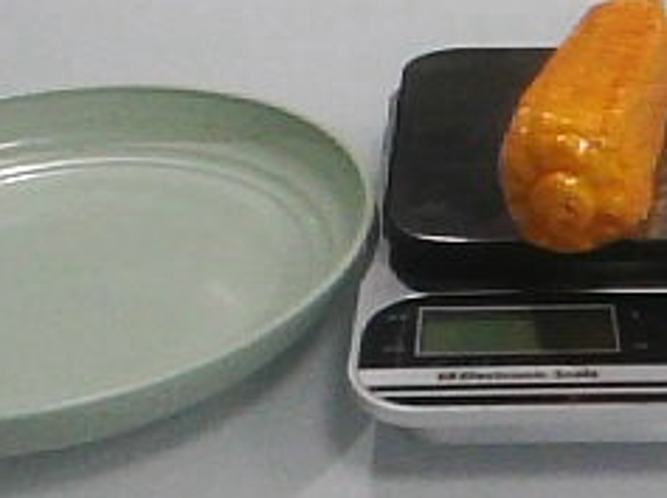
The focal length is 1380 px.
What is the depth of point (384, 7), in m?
0.693
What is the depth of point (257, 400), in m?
0.392
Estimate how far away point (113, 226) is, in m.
0.465
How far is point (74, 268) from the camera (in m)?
0.439
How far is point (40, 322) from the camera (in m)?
0.411
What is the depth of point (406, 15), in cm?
68.4
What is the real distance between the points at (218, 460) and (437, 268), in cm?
7.9
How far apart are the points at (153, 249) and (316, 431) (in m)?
0.103
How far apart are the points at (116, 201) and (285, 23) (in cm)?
19.9
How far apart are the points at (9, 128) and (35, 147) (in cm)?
1.1
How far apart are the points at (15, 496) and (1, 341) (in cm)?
5.9
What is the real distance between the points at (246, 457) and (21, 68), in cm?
30.6
